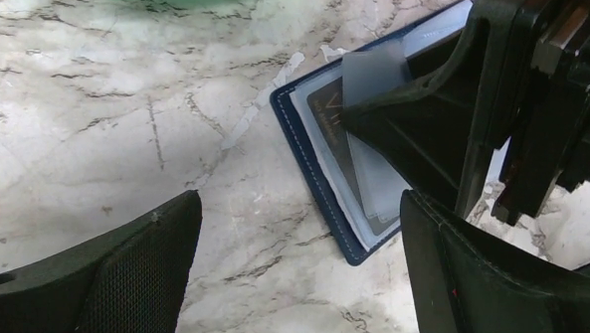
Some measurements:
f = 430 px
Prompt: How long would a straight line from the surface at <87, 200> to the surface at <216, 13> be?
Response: 9.8 centimeters or so.

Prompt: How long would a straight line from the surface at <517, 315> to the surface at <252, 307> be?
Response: 17.0 centimeters or so.

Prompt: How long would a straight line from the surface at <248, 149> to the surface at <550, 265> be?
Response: 15.0 centimeters or so.

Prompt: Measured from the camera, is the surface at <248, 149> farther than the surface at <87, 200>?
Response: yes

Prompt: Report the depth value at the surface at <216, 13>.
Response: Somewhere near 19.6 centimeters.

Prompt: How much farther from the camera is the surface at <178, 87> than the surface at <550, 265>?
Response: 11.1 centimeters more distance.

